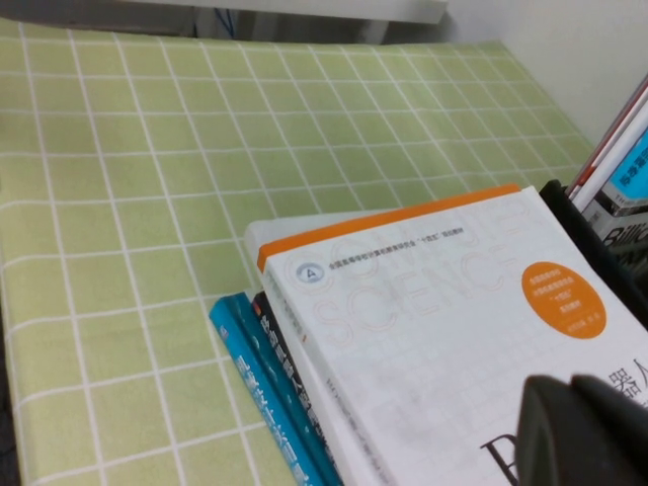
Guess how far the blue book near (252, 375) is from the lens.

approx. 333 mm

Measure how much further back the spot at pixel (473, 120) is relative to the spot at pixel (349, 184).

approx. 109 mm

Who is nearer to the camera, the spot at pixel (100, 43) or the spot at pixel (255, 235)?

the spot at pixel (255, 235)

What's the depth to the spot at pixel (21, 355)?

approx. 348 mm

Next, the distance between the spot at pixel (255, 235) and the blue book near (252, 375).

approx. 79 mm

